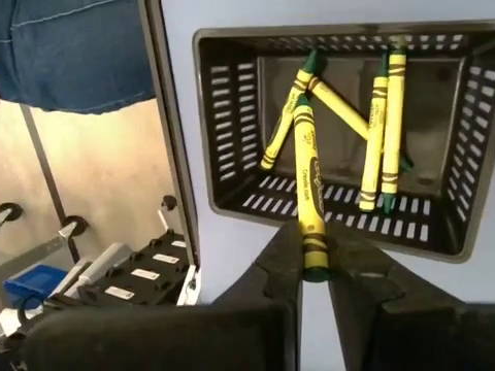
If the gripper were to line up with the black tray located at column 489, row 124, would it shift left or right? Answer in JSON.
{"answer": "right"}

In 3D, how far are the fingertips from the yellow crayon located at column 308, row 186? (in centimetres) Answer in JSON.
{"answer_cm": 1.9}

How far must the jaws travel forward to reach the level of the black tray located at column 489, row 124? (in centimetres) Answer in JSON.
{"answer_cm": 4.8}

